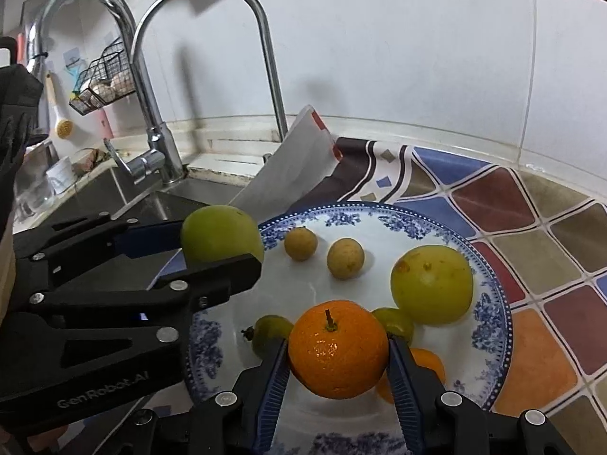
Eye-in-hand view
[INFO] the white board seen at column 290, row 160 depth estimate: 26.8 centimeters
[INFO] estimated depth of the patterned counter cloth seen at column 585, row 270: 19.5 centimeters
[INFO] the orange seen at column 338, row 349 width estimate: 3.9 centimeters
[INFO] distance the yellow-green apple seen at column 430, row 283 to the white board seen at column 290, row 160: 18.7 centimeters
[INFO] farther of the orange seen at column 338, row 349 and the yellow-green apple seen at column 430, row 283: the yellow-green apple
